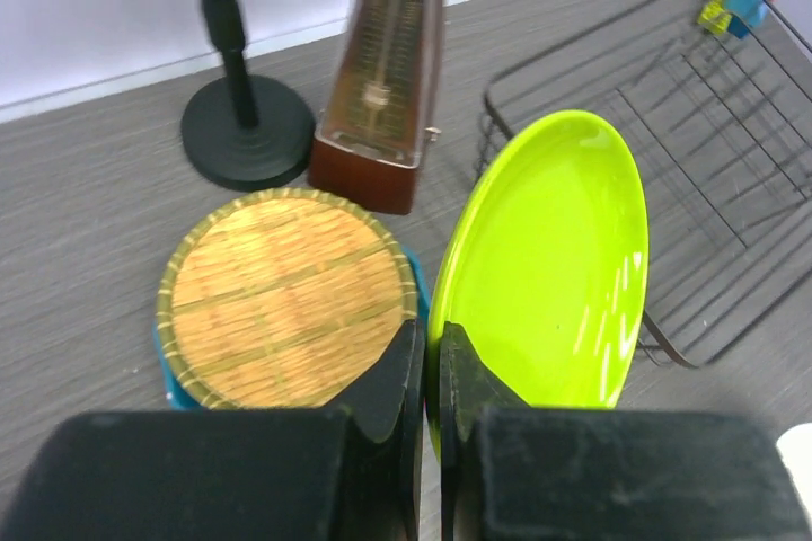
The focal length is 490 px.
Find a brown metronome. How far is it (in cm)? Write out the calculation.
Location: (376, 132)
Endpoints: (335, 83), (432, 113)
Size in the image = √((432 - 335)² + (113 - 83)²) = 102 px
True size ≈ 6.8 cm
Depth = focal length · true size / size in the image = 490 · 6.8 / 102 = 32.7 cm
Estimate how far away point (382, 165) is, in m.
0.368
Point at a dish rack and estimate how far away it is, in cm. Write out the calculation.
Location: (734, 112)
Endpoints: (584, 30), (811, 273)
Size in the image = √((811 - 584)² + (273 - 30)²) = 333 px
True size ≈ 35.8 cm
Depth = focal length · true size / size in the image = 490 · 35.8 / 333 = 52.7 cm
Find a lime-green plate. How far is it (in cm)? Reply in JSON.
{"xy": [541, 278], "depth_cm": 19.3}
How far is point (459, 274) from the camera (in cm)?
14.5
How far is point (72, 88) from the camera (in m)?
0.400
